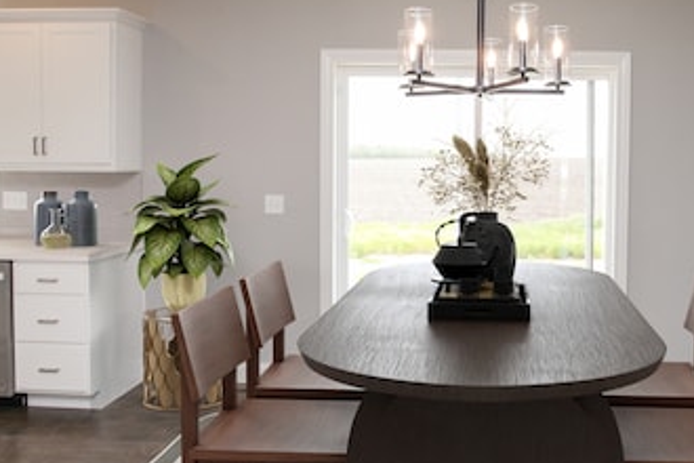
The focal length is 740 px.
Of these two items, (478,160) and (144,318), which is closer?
(478,160)

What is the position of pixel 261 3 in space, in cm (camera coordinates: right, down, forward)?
(-48, -134, 438)

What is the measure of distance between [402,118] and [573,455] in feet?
9.51

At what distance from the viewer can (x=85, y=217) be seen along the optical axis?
4444mm

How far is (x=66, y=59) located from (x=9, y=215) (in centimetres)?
110

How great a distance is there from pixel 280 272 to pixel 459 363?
4.61ft

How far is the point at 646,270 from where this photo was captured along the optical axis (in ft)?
13.5

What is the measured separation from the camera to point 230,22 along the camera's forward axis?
4425 millimetres

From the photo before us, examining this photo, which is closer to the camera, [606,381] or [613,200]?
[606,381]

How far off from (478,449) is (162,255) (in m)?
2.49

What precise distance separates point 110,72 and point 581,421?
3353 mm

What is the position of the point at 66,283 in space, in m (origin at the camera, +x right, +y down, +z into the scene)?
(-1.43, 0.26, 4.15)

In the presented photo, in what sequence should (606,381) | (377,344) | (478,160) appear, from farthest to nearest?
(478,160), (377,344), (606,381)

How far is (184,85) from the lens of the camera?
4512 mm

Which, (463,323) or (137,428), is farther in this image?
(137,428)

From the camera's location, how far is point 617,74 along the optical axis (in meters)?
4.06

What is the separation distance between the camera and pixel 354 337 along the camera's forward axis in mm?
2083

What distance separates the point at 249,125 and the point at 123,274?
1106 mm

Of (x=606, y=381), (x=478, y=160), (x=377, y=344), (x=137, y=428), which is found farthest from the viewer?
(x=137, y=428)

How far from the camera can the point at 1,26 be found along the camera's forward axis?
174 inches

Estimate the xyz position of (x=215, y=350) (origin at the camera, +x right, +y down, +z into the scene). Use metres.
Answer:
(-0.38, 0.36, 2.37)

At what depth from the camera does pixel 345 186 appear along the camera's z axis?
14.9 ft

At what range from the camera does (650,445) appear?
205cm
